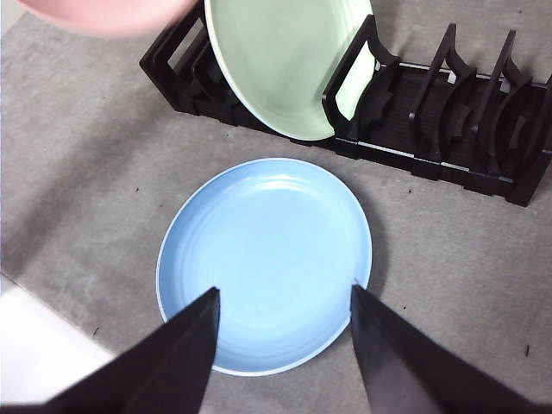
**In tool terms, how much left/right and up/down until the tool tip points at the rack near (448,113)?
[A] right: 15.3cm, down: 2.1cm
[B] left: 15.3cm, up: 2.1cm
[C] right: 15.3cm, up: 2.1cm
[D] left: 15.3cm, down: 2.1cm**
C

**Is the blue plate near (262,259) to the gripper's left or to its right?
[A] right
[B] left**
B

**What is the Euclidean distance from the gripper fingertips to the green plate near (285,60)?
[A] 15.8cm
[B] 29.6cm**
B

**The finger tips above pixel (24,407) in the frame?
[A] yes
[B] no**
A

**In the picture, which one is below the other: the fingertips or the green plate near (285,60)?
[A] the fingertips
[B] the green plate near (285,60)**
A

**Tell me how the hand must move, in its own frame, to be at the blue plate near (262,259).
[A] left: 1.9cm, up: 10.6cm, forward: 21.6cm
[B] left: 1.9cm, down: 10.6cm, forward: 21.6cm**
B

